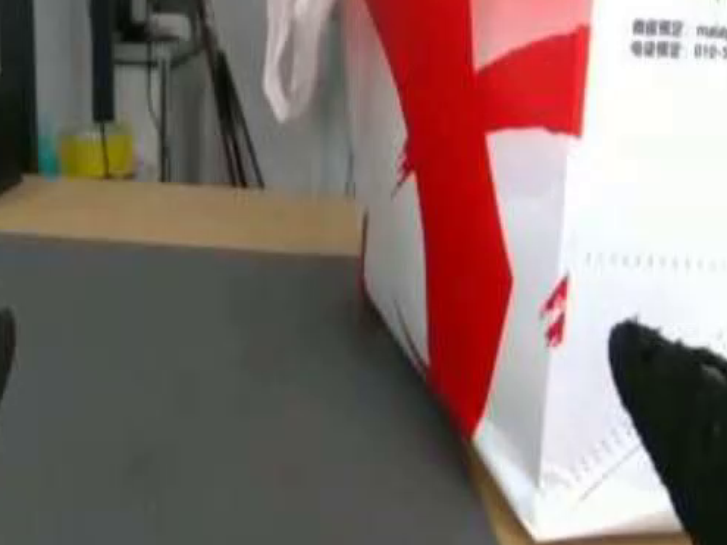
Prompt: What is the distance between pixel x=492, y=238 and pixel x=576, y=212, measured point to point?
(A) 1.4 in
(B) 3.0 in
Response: (A) 1.4 in

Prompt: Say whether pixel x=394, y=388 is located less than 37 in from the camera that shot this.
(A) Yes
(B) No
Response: (A) Yes

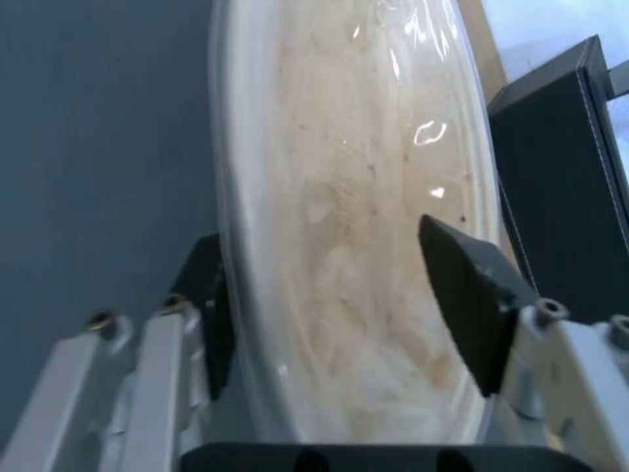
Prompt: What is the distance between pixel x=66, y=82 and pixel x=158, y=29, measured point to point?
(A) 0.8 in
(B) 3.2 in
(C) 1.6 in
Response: (C) 1.6 in

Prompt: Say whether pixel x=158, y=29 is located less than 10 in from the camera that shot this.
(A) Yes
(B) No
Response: (A) Yes

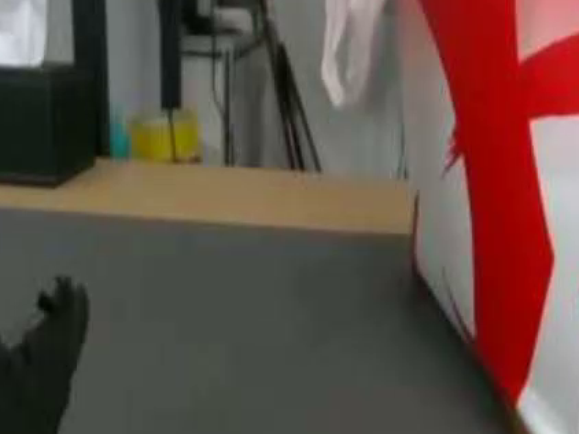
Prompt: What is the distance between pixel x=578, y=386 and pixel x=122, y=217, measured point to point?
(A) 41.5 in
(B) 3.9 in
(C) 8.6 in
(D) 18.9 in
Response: (D) 18.9 in

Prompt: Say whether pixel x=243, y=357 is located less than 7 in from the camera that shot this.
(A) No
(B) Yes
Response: (A) No

